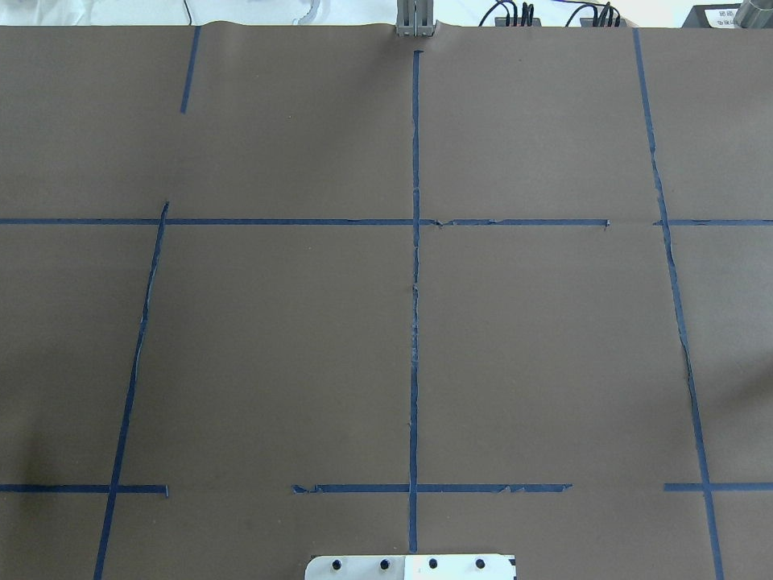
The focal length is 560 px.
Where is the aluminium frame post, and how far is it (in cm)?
(414, 18), 98.9 cm
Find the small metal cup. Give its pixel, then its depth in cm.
(752, 14), 107.6 cm
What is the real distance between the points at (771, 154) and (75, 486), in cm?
117.4
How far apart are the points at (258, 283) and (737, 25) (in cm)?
100.6
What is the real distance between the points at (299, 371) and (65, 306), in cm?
37.0
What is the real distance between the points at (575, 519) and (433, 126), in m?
0.651
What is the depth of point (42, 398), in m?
0.792
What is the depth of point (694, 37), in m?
1.032
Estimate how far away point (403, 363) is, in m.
0.816
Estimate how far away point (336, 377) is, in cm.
81.1
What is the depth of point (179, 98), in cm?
98.0
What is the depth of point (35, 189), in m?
0.913
